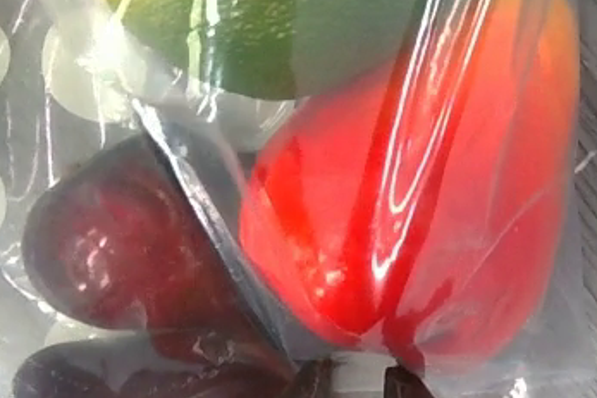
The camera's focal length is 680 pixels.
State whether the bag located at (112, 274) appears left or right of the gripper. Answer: Left.
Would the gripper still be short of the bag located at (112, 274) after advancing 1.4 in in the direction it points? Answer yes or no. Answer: No.
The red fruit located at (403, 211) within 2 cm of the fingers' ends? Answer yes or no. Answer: No.
